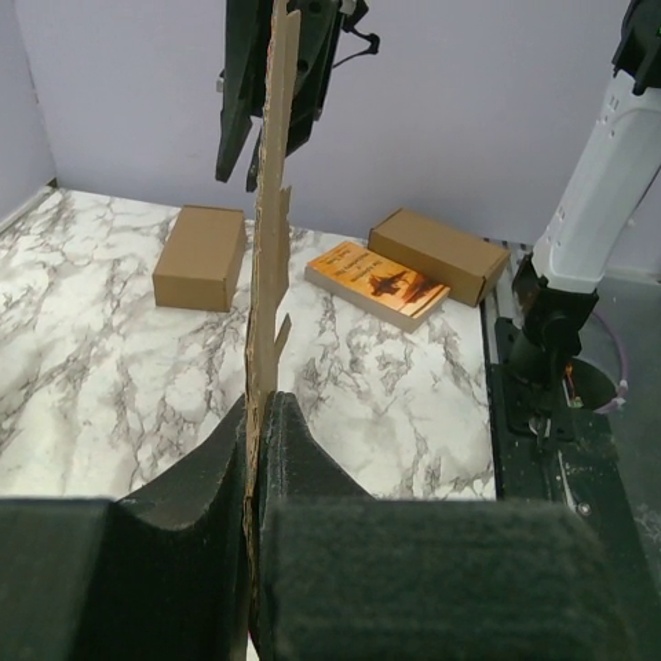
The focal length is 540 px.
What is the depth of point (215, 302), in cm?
69.3
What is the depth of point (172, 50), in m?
0.785
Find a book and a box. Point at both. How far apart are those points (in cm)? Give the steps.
Book: pixel (379, 285), depth ≈ 73.9 cm
Box: pixel (453, 258), depth ≈ 74.7 cm
Offset across the image ≈ 11.2 cm
Depth offset = 74.7 - 73.9 = 0.8 cm
Total distance = √(offset across the image² + depth offset²) = √(11.2² + 0.8²) = 11.2 cm
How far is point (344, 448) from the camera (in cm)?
55.5
